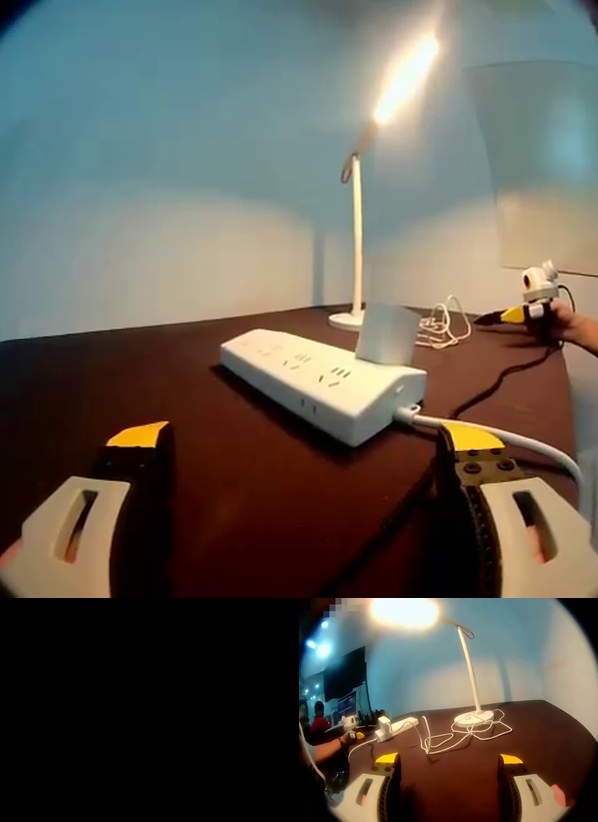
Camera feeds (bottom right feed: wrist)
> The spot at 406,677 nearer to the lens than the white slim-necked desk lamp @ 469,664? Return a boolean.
False
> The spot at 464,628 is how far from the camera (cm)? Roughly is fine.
About 31cm.
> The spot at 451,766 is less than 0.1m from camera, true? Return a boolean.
False
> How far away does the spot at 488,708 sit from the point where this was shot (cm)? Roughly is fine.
Maybe 48cm.
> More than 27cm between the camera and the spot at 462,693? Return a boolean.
True
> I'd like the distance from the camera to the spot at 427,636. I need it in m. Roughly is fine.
The depth is 0.66m.
